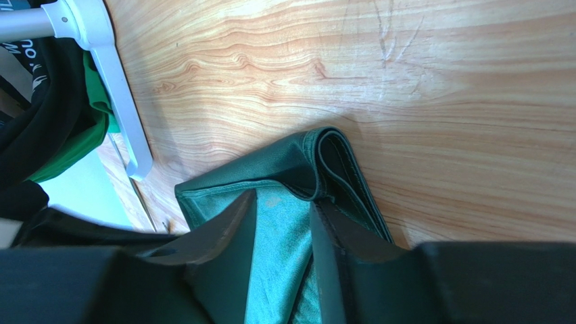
Does moving the thin metal rod at (24,23) to where the cloth at (303,170) is mean moving it farther from the camera or closer to the camera? Return JSON.
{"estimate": "closer"}
Looking at the frame, which way is the thin metal rod at (24,23) from the cloth at (303,170), up or down? Return JSON.
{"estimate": "up"}
Is the thin metal rod at (24,23) positioned on the left of my jaws? Return JSON.
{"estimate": true}
I need the cloth at (303,170) at the thin metal rod at (24,23). Do I move it left or right in the picture? Return JSON.
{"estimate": "left"}
